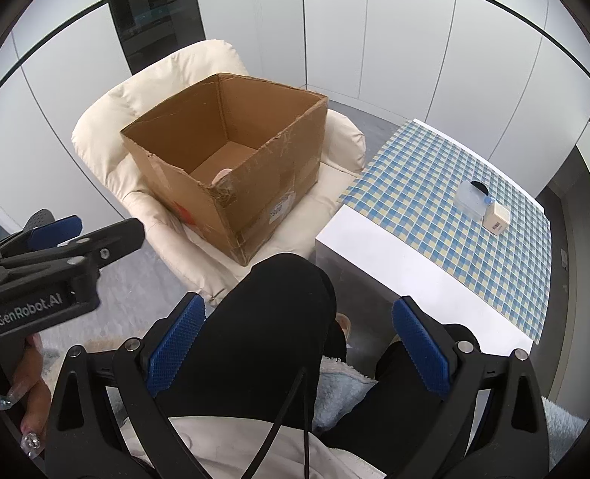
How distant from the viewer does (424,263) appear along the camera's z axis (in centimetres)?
37.3

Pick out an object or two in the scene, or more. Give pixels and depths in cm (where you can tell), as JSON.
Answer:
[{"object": "cream armchair", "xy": [107, 143], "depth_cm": 35.6}, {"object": "white low table", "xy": [391, 264], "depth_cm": 37.8}, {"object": "checked tablecloth", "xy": [428, 181], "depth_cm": 46.4}, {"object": "clear plastic container", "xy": [472, 199]}, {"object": "open cardboard box", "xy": [258, 188], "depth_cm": 31.5}, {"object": "small beige box", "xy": [497, 218], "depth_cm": 35.7}]

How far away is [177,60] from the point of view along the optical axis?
423 millimetres

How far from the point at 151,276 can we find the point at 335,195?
2.768ft

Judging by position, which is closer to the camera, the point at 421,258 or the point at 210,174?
the point at 421,258

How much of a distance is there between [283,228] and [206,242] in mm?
165

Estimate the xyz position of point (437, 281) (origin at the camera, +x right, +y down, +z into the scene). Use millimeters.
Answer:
(252, 77, 355)

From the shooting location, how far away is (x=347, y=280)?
0.446m

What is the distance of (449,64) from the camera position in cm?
73.9

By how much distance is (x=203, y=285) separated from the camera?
311 mm

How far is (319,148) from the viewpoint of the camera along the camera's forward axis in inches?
16.94

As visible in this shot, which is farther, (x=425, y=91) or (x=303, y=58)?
(x=303, y=58)

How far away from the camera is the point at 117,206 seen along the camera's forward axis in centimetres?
83.6

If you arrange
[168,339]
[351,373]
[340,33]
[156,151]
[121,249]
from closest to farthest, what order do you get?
[168,339] < [121,249] < [351,373] < [156,151] < [340,33]

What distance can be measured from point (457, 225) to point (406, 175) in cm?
16.2

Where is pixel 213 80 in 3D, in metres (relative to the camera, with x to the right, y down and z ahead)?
(-0.192, -0.368, 0.427)

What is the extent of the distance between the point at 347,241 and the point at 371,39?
1270 mm

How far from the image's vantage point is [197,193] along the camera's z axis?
27.3 cm
